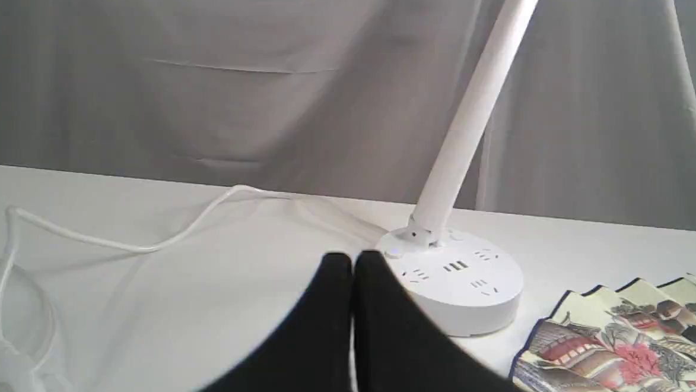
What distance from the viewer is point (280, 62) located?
1.405 meters

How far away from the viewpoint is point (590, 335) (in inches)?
19.35

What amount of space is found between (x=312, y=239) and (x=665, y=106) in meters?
1.221

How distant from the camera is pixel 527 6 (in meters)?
0.401

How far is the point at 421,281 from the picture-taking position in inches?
19.29

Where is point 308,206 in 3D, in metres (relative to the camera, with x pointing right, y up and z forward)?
(-0.050, -0.013, 0.677)

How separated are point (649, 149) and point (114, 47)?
1454 mm

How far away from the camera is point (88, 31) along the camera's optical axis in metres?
1.383

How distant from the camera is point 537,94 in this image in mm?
1417

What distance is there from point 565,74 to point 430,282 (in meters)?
1.105

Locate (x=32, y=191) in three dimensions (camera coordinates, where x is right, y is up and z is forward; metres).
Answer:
(-0.371, 0.006, 0.633)

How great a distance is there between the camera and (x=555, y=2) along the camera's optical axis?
4.377 ft

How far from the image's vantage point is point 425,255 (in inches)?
20.99

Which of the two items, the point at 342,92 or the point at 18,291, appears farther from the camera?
the point at 342,92

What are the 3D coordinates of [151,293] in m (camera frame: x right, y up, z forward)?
(-0.174, -0.086, 0.482)

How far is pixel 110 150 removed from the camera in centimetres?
148.3

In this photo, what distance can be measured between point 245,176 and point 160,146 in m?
0.246

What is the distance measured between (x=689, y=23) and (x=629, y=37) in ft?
0.513

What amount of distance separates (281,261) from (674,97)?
4.231 ft

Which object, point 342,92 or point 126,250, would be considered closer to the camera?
point 126,250

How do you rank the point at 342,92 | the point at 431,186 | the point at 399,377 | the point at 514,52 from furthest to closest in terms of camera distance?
the point at 342,92 → the point at 431,186 → the point at 514,52 → the point at 399,377

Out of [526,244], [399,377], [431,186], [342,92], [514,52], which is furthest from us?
[342,92]

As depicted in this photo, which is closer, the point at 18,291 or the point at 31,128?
the point at 18,291
